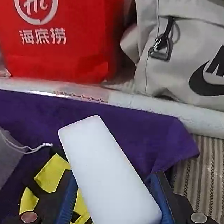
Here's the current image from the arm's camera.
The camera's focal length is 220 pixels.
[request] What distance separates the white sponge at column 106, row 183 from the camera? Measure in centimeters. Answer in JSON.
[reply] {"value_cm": 10.8}
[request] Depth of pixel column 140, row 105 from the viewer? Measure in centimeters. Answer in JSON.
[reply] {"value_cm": 28.1}
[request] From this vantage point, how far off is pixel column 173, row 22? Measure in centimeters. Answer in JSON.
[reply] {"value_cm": 27.4}
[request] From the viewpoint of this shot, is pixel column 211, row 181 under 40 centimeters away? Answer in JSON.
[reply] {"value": true}
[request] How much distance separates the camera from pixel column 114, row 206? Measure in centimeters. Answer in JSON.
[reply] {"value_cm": 9.7}
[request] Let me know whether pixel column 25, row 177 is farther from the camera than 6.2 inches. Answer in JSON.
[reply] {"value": true}
